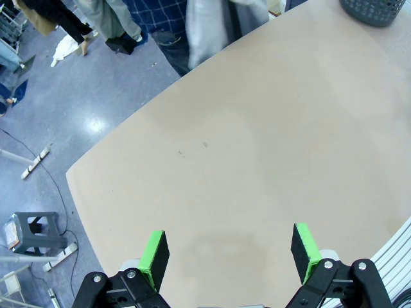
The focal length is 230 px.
Check: the bare tabletop seen at column 244, row 147 nearer than 45 inches to camera?
=> Yes
Figure out whether the spot at column 319, row 263 or the spot at column 68, row 188 is nearer the camera.
=> The spot at column 319, row 263
How far back from the lens is the spot at column 218, row 44?
=> 22.3 inches
In this image, which is closer: the spot at column 20, row 66 or the spot at column 171, row 140?
=> The spot at column 171, row 140
Which is nearer in depth, the spot at column 225, row 124 or the spot at column 18, row 135?
=> The spot at column 225, row 124
Measure how far the bare tabletop seen at column 244, row 147 and the spot at column 171, row 140 are from each other.
=> 6.4 inches
